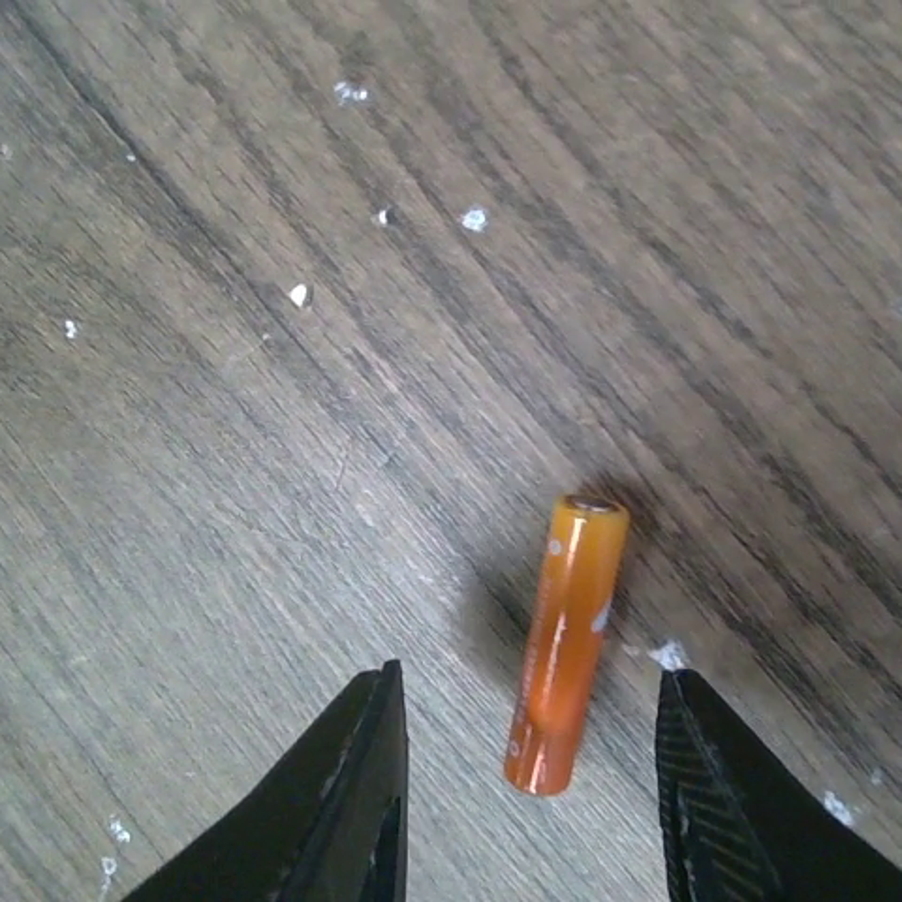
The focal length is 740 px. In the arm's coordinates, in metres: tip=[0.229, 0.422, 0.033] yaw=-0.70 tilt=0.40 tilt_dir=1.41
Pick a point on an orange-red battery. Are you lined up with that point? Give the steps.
Orange-red battery: pixel (587, 530)
Spot straight below the gripper: (570, 694)
Gap right in the picture ≈ 0.003 m
Gap up in the picture ≈ 0.023 m
Picture right, in the arm's axes = (cos(yaw), sin(yaw)) = (cos(-0.70), sin(-0.70)) = (0.765, -0.644)
Picture up, in the arm's axes = (-sin(yaw), cos(yaw)) = (0.644, 0.765)
Move = gap right * picture right + gap up * picture up = 0.003 * (0.765, -0.644) + 0.023 * (0.644, 0.765) = (0.017, 0.016) m
New position = tip + move = (0.229, 0.422) + (0.017, 0.016) = (0.246, 0.438) m
Length of the move = sqrt(0.017^2 + 0.016^2) = 0.023 m
Lined up (within 0.02 m)? 0.023 >= 0.02, so no
